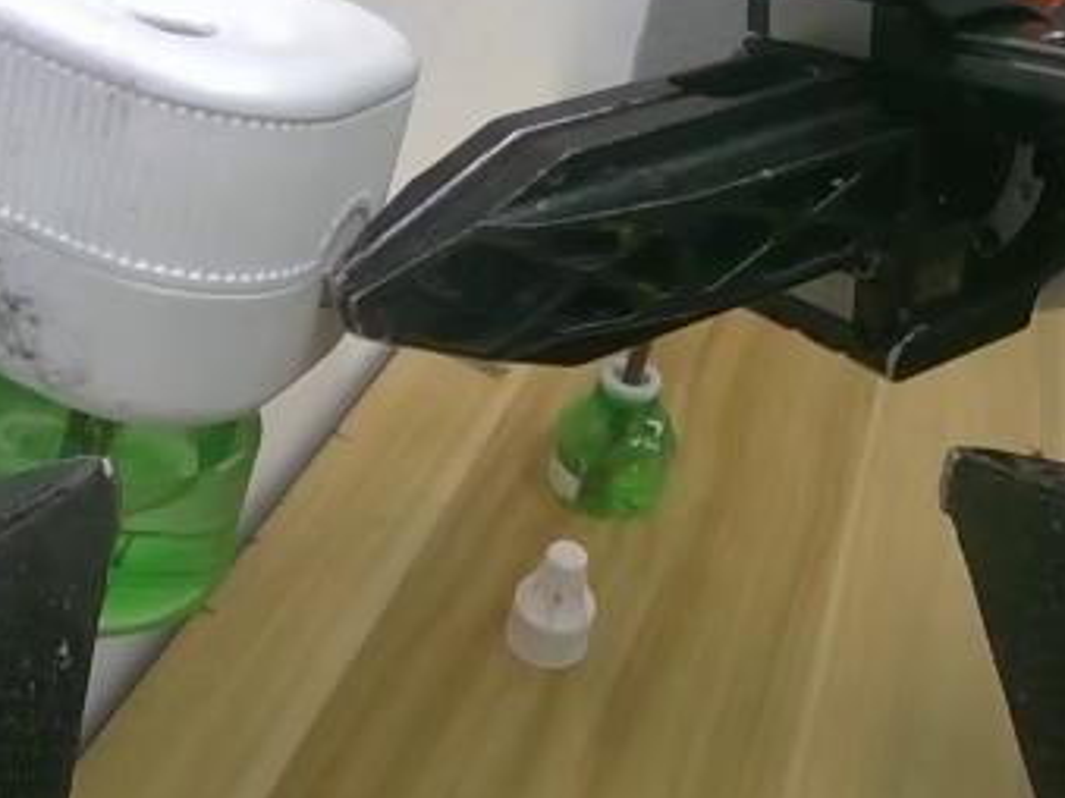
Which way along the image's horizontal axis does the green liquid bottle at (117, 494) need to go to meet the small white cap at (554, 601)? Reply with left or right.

right

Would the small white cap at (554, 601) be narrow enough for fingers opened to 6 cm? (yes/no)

yes

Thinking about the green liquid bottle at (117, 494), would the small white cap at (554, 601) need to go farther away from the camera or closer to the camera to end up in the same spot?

closer

